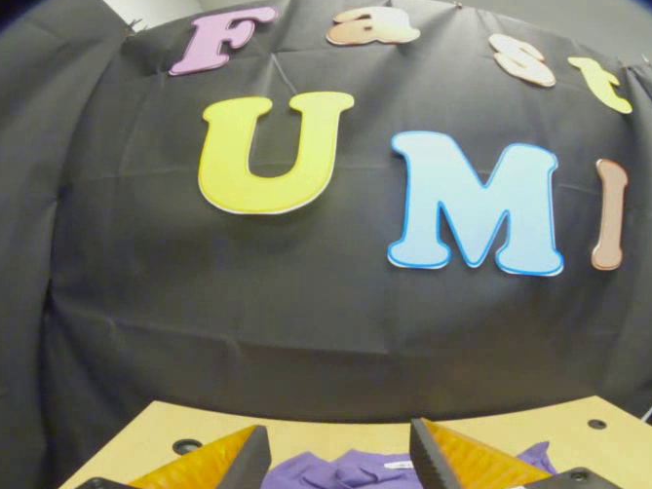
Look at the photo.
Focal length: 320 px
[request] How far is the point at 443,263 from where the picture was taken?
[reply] Around 0.596 metres.
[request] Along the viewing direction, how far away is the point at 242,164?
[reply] Around 0.688 metres.
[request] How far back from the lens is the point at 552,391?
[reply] Around 0.571 metres.
